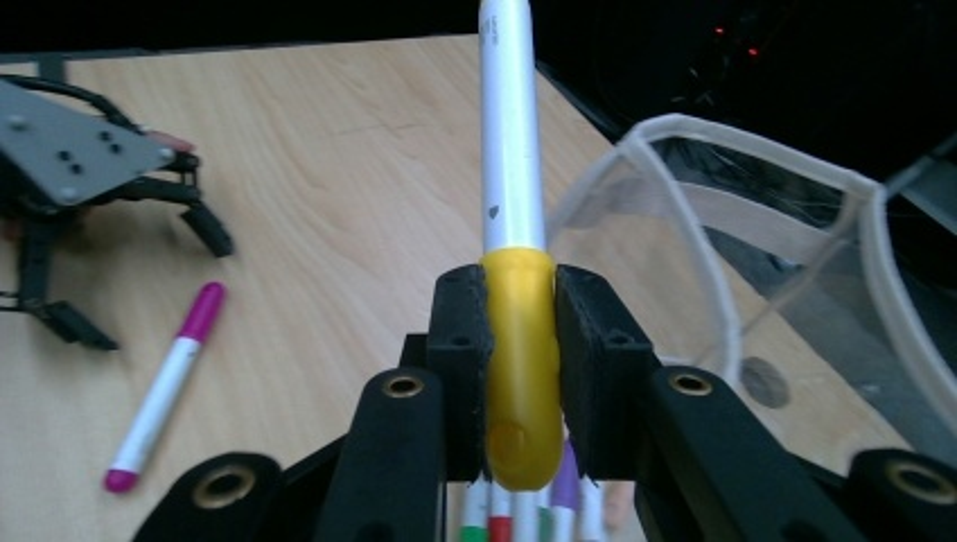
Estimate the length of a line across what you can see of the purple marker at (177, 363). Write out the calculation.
Actual size: about 13.2 cm
Opposite edges: (114, 491), (218, 283)
Size in the image = sqrt((218 - 114)^2 + (491 - 283)^2) = 233 px
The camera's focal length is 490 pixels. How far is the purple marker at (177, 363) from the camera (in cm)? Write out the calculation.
Depth = focal length * actual size / size in the image = 490 * 13.2 / 233 = 27.8 cm
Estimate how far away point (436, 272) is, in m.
0.41
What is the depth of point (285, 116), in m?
0.47
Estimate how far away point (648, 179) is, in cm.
21.3
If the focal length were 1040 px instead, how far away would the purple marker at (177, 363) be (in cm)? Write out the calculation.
Depth = focal length * actual size / size in the image = 1040 * 13.2 / 233 = 58.9 cm
